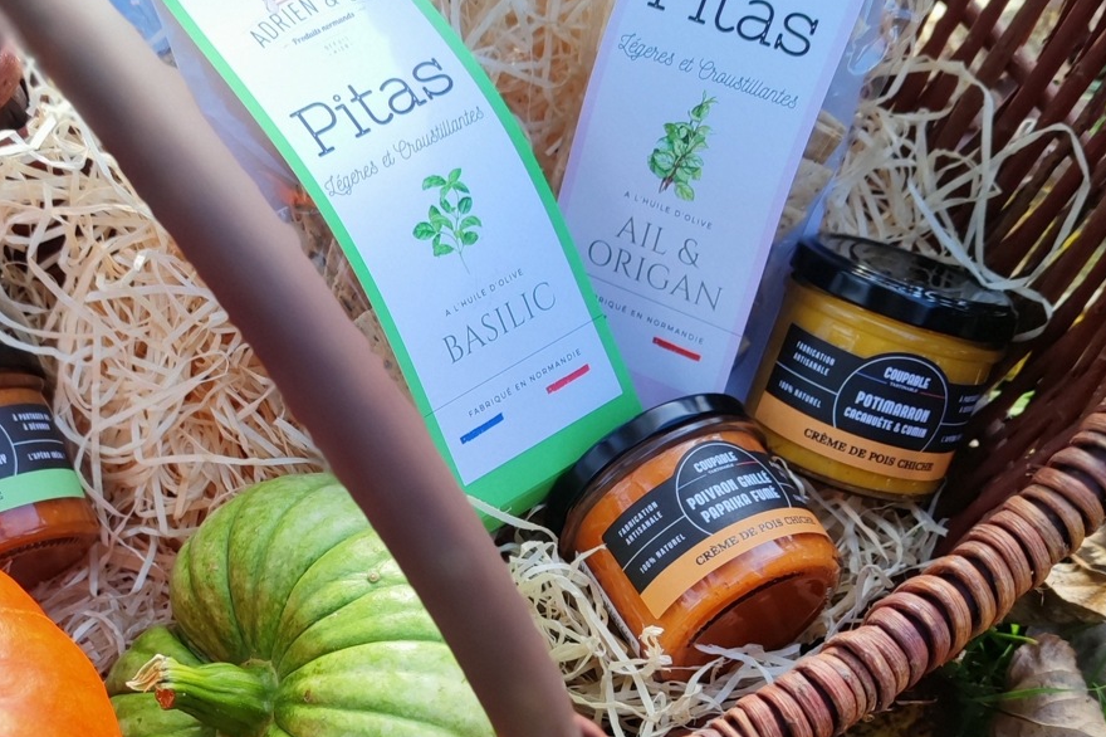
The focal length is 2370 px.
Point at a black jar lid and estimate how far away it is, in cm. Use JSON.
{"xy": [906, 288], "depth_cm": 63.7}
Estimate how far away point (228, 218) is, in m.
0.476
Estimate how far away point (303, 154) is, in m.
0.642
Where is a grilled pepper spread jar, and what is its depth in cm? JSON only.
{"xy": [695, 532], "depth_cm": 61.2}
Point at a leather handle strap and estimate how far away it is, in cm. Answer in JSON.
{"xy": [251, 277], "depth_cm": 47.6}
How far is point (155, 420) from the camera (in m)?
0.679
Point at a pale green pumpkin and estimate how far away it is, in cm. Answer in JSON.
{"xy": [298, 730], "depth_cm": 59.0}
